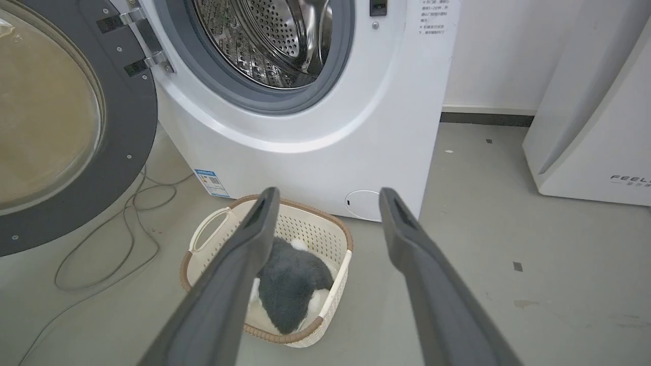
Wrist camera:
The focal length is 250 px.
Tell me the distance from the viewpoint to the spot at <213, 242>. Use a full sentence. -> From where the picture was taken, the spot at <213, 242> is about 522 millimeters away.
Tell me the distance from the viewpoint to the door @ <127, 127>. Use a full sentence. -> From where the picture was taken, the door @ <127, 127> is about 456 millimeters away.
Tell me the distance from the viewpoint to the white appliance @ <585, 127>. Use a full sentence. -> From where the picture was taken, the white appliance @ <585, 127> is about 482 millimeters away.
Tell me the distance from the viewpoint to the spot at <181, 96>. Use a full sentence. -> From where the picture was taken, the spot at <181, 96> is about 526 millimeters away.
